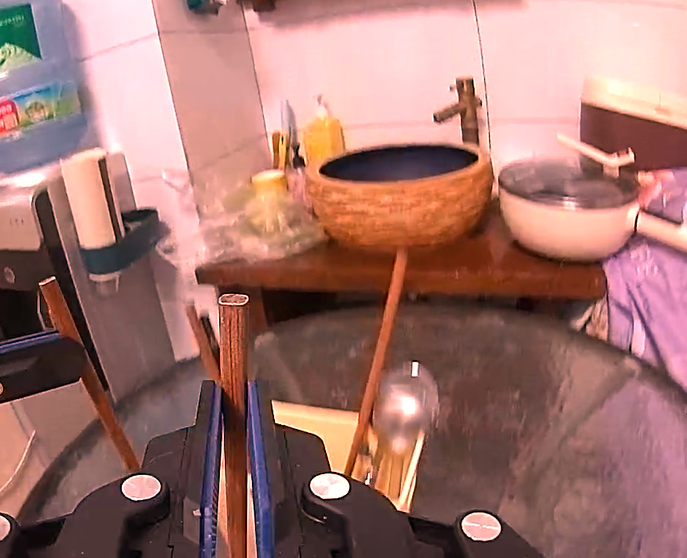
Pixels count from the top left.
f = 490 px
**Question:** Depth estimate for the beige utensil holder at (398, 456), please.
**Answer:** 29.1 cm

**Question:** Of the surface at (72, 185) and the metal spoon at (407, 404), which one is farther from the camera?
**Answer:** The surface at (72, 185)

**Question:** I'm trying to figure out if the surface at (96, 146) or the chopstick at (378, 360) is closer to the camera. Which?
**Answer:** The chopstick at (378, 360)

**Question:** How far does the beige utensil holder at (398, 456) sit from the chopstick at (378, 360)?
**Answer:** 6.2 cm

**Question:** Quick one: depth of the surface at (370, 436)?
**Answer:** 31.3 cm

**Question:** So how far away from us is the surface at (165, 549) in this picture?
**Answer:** 6.3 cm

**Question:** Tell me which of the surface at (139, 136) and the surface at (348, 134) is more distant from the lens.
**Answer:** The surface at (348, 134)

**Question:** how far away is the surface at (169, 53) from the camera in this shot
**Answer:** 85.0 cm

